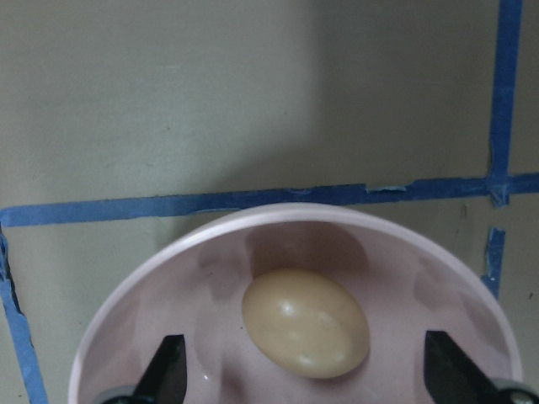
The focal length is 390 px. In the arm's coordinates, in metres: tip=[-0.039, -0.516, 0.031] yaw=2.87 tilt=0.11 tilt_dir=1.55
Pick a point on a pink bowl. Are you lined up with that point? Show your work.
Pink bowl: pixel (396, 262)
Going straight down, the gripper lands at: (302, 343)
Gap right in the picture ≈ 0.042 m
Gap up in the picture ≈ 0.027 m
Picture right, in the arm's axes = (cos(yaw), sin(yaw)) = (cos(2.87), sin(2.87)) = (-0.963, 0.268)
Picture up, in the arm's axes = (-sin(yaw), cos(yaw)) = (-0.268, -0.963)
Move = gap right × picture right + gap up × picture up = 0.042 × (-0.963, 0.268) + 0.027 × (-0.268, -0.963) = (-0.048, -0.015) m
New position = tip + move = (-0.039, -0.516) + (-0.048, -0.015) = (-0.087, -0.531) m
Distance to move = √((-0.048)² + (-0.015)²) = 0.050 m
Lined up (within 0.02 m)? 0.050 ≥ 0.02, so no
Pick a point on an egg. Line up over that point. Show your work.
Egg: pixel (305, 322)
Going straight down, the gripper lands at: (302, 343)
Gap right in the picture ≈ 0.001 m
Gap up in the picture ≈ 0.010 m
Picture right, in the arm's axes = (cos(yaw), sin(yaw)) = (cos(2.87), sin(2.87)) = (-0.963, 0.268)
Picture up, in the arm's axes = (-sin(yaw), cos(yaw)) = (-0.268, -0.963)
Move = gap right × picture right + gap up × picture up = 0.001 × (-0.963, 0.268) + 0.010 × (-0.268, -0.963) = (-0.004, -0.009) m
New position = tip + move = (-0.039, -0.516) + (-0.004, -0.009) = (-0.043, -0.525) m
Distance to move = √((-0.004)² + (-0.009)²) = 0.010 m
Lined up to begin with (within 0.02 m)? 0.010 < 0.02, so yes
